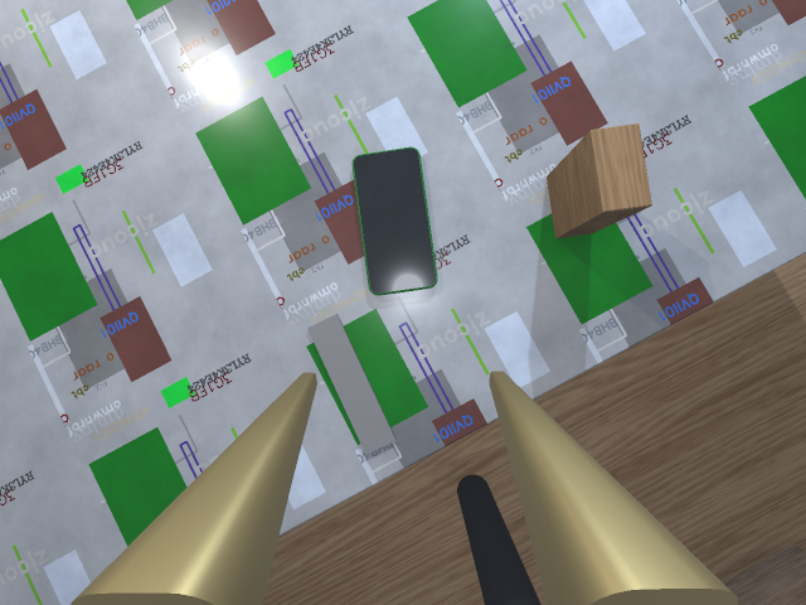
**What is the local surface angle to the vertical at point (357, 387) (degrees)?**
90 degrees

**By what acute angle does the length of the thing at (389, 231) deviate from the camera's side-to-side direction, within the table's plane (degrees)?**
82 degrees

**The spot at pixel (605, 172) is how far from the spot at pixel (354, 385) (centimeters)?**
28.9cm

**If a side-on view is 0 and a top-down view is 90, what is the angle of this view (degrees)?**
87 degrees

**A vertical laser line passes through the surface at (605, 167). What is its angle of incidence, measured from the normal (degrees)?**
1 degree

